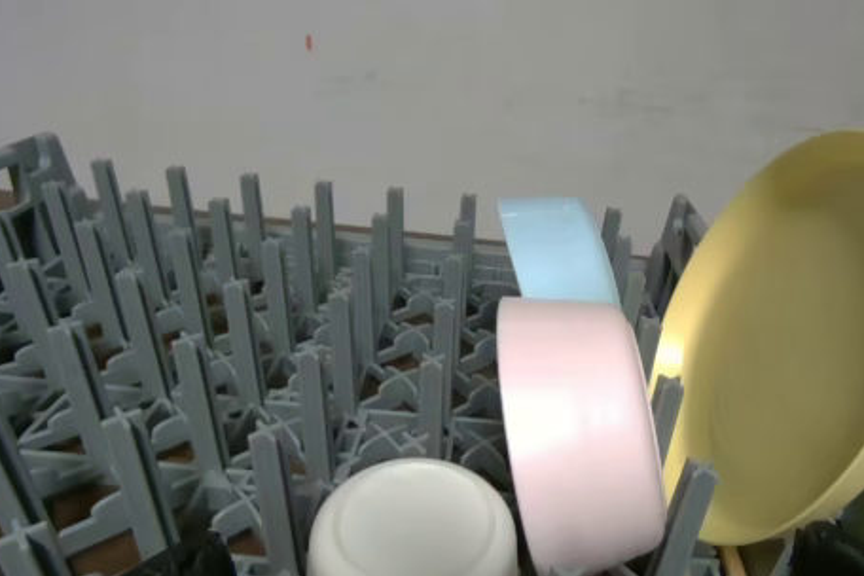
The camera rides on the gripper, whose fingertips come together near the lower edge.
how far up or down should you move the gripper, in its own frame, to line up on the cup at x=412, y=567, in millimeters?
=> down 51
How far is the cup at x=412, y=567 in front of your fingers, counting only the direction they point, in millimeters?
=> 47
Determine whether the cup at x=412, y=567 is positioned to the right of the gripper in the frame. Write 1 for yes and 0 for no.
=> 0
